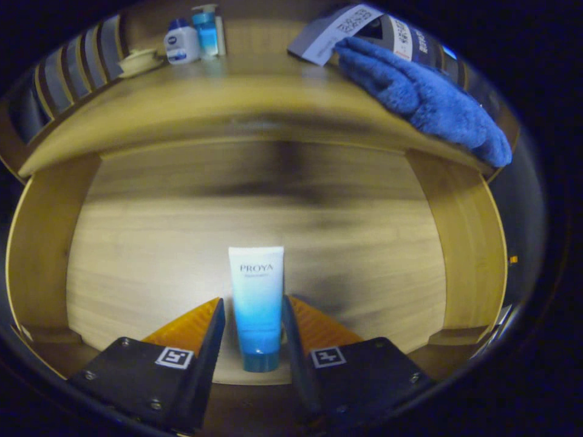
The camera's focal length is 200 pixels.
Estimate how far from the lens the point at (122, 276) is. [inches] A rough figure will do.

5

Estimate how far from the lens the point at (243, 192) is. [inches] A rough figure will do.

8

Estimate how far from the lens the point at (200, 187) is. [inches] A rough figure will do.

8

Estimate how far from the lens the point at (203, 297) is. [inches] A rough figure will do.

6

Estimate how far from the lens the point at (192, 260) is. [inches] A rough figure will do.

6

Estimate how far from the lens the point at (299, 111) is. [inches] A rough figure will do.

4

